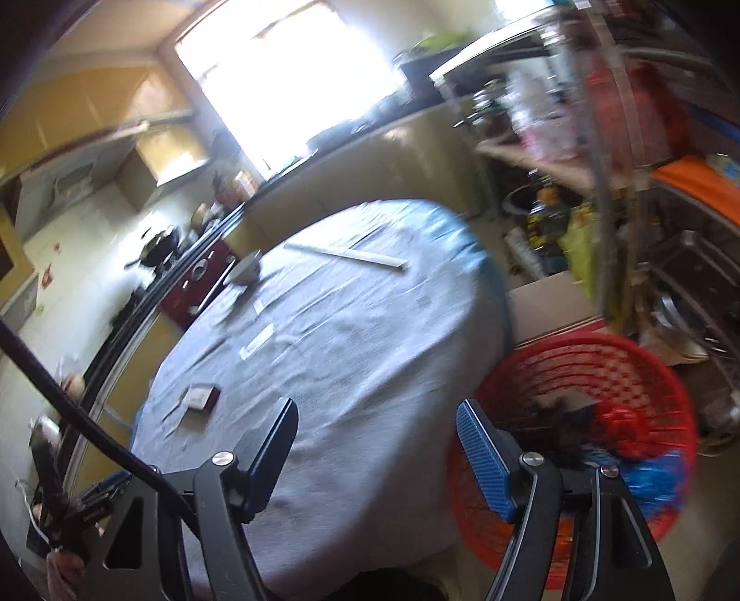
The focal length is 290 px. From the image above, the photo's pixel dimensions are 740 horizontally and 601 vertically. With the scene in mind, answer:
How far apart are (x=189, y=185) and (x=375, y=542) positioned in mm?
2565

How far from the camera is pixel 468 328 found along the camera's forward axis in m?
0.241

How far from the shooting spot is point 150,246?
1.096 metres

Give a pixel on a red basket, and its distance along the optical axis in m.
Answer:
(578, 361), 0.246 m

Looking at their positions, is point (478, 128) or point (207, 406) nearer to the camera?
point (207, 406)

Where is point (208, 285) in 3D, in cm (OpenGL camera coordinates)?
(-72.0, 17.8, -107.7)

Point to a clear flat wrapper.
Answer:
[258, 343]

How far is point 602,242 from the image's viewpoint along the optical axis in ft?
1.161

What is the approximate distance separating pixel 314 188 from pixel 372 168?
348 millimetres

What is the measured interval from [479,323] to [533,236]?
2.149 feet

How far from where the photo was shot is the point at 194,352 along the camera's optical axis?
59.5 cm

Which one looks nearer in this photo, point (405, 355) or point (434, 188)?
point (405, 355)

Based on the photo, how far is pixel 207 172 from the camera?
1758 mm

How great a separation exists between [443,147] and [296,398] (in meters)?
1.492

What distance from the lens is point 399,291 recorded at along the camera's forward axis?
13.65 inches

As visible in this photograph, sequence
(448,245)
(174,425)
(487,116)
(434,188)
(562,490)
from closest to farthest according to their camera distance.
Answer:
(562,490) < (448,245) < (174,425) < (487,116) < (434,188)

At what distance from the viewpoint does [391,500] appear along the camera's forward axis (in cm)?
18.1

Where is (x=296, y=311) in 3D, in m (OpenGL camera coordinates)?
(-0.125, 0.024, -0.449)

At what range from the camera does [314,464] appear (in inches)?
8.95
